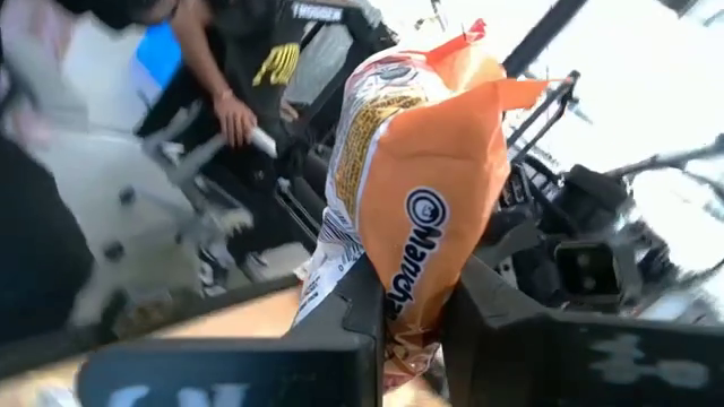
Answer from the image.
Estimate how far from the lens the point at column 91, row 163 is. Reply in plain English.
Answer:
The depth is 1.685m.
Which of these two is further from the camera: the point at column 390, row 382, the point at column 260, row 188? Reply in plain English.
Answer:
The point at column 260, row 188.
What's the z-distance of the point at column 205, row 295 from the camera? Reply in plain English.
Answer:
Estimated at 0.467m.
